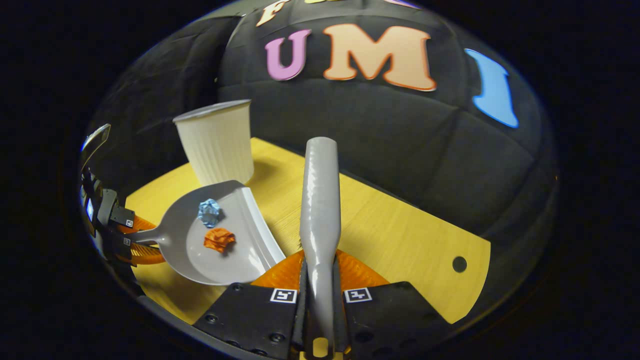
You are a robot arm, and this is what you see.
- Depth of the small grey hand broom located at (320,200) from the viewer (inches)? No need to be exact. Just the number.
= 5
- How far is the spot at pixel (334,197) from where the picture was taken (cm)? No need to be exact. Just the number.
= 13
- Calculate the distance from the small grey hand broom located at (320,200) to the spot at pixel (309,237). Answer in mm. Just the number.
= 34
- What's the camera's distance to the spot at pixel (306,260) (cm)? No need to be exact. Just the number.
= 11
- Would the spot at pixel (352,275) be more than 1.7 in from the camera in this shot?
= Yes.
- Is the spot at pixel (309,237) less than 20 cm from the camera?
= Yes.
